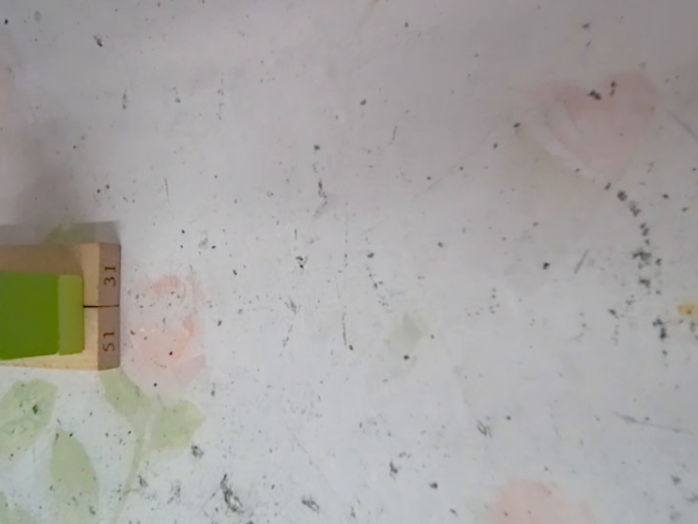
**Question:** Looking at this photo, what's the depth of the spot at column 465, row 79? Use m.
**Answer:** 0.23 meters

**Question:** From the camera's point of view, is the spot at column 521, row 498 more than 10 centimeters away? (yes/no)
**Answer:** yes

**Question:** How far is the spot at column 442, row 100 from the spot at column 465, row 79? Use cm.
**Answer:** 1 centimeter

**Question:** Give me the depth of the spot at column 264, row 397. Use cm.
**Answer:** 24 centimeters

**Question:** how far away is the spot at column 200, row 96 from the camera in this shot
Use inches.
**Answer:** 10 inches

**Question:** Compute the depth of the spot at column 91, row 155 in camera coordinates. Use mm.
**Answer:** 270 millimeters

